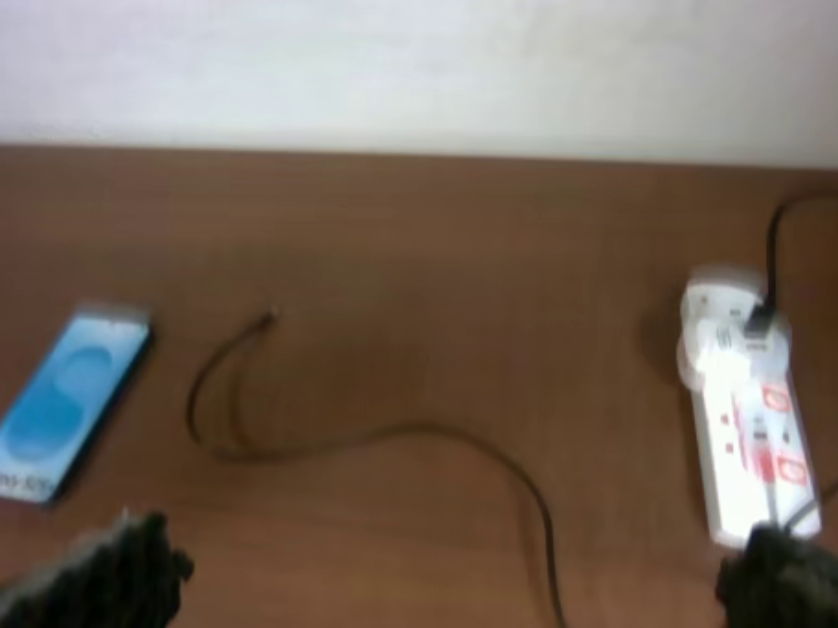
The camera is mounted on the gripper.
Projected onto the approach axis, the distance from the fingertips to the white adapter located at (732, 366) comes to 0.29 meters.
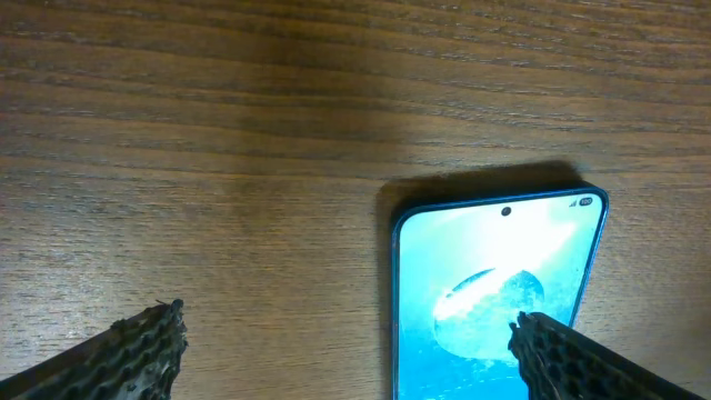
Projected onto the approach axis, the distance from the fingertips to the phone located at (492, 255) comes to 0.03 meters.
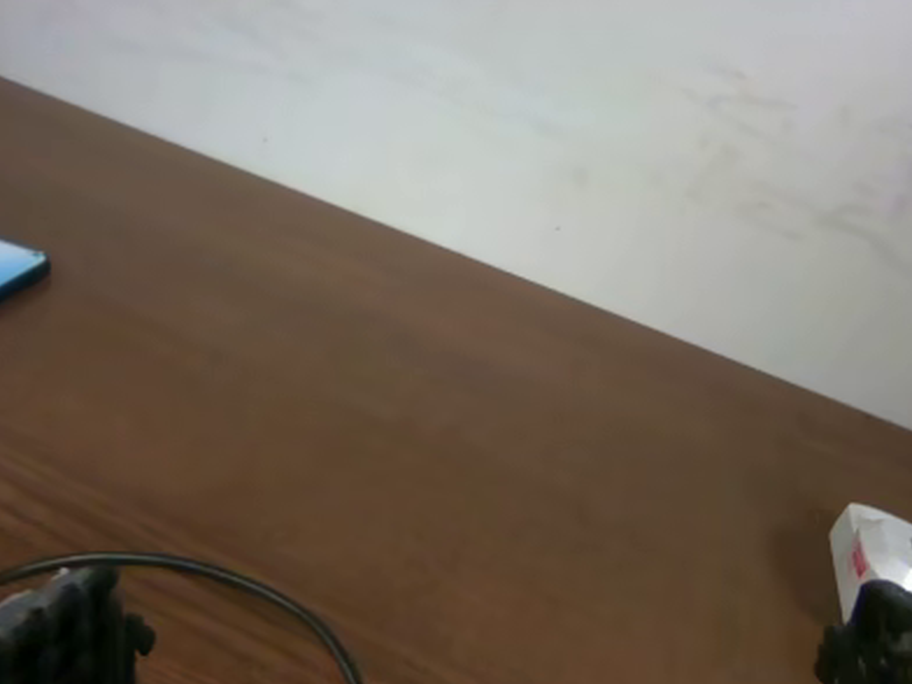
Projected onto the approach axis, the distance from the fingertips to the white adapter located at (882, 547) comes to 0.21 meters.
